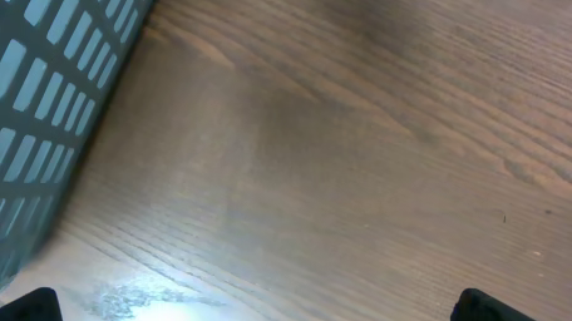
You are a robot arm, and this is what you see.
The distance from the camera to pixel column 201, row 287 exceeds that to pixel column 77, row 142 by 4 cm.
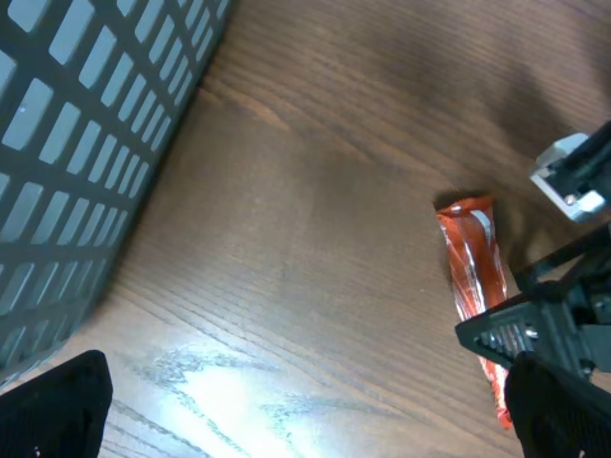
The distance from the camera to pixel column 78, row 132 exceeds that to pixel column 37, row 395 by 11 cm.
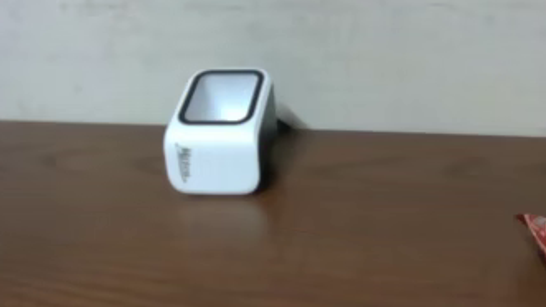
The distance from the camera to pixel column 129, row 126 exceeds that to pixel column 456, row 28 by 17 cm.
